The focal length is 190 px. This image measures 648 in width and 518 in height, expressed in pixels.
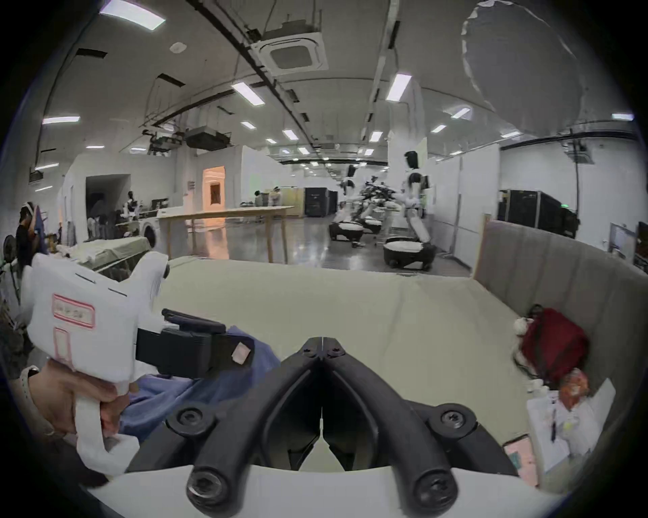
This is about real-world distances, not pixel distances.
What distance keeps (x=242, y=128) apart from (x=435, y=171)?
8.169m

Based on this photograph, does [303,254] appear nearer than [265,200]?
Yes

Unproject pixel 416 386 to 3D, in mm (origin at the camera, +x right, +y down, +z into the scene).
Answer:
(198, 274, 322)

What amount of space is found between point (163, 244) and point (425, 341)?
118.91 inches

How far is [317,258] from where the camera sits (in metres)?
2.879

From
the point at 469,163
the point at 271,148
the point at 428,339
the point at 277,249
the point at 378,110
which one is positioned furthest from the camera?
the point at 271,148

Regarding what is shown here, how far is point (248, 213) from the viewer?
70.56 inches

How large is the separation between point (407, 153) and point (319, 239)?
99.87 inches

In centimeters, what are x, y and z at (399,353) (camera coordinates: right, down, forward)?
(19.2, 24.1, 42.9)

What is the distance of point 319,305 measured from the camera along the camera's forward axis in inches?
26.41

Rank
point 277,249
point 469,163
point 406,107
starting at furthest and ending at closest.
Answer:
1. point 406,107
2. point 277,249
3. point 469,163

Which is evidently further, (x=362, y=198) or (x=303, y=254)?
(x=362, y=198)

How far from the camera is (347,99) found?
220.78 inches

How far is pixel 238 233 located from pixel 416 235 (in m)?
4.706

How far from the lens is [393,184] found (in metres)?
5.245

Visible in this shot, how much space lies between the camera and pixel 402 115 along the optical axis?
4.506 m

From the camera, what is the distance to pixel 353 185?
353.9 cm

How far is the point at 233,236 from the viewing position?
4893 mm

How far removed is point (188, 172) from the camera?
19.356 ft

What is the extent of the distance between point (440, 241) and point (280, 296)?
3.591 metres

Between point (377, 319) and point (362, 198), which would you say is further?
point (362, 198)

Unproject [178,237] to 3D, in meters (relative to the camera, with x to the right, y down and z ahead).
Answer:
(-2.182, -0.326, 2.321)

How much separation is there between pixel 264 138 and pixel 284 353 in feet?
30.278
